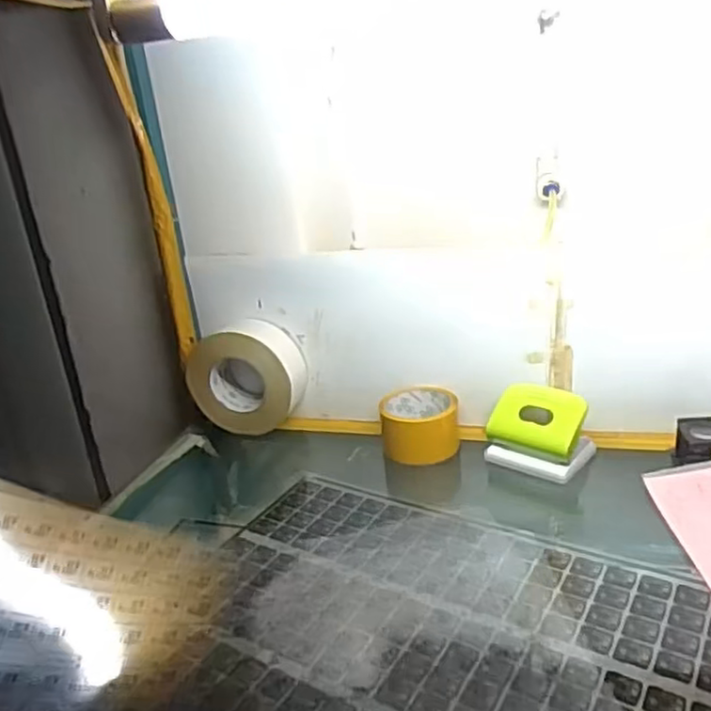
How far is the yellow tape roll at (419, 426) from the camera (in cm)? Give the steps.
Edge pixels: (380, 425), (459, 425)
Physical size ≈ 9.4 cm
Apparent size = 459 − 380 = 79 px
Focal length ≈ 670 px
Distance from the camera = focal length × physical size ÷ apparent size = 670 × 9.4 ÷ 79 = 79.7 cm
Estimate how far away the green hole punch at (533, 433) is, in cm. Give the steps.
Edge pixels: (484, 450), (596, 450)
Physical size ≈ 12.3 cm
Apparent size = 596 − 484 = 112 px
Distance from the camera = focal length × physical size ÷ apparent size = 670 × 12.3 ÷ 112 = 73.6 cm
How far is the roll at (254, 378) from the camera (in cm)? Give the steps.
Edge pixels: (185, 377), (308, 377)
Physical size ≈ 15.8 cm
Apparent size = 308 − 185 = 123 px
Distance from the camera = focal length × physical size ÷ apparent size = 670 × 15.8 ÷ 123 = 86.1 cm
